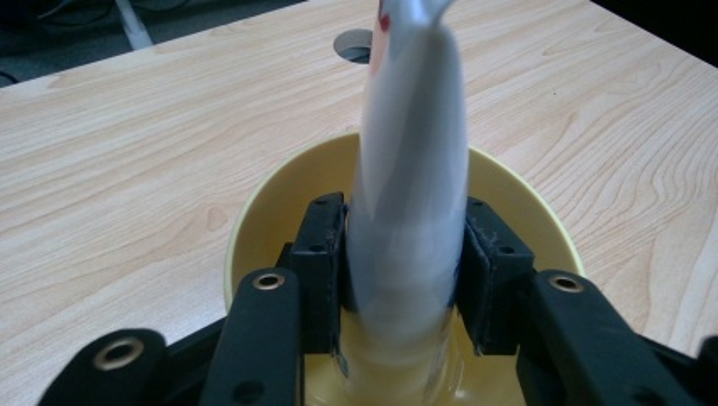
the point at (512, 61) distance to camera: 31 cm
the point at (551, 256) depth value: 8 cm
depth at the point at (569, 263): 8 cm
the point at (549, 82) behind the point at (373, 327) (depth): 21 cm
